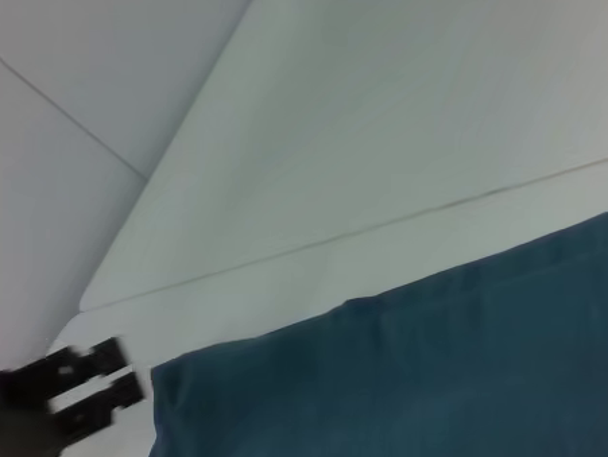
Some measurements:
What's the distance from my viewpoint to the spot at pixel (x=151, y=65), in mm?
1088 millimetres

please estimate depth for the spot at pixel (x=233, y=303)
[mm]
652 millimetres

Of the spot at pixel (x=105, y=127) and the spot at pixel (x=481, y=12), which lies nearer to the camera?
the spot at pixel (x=481, y=12)

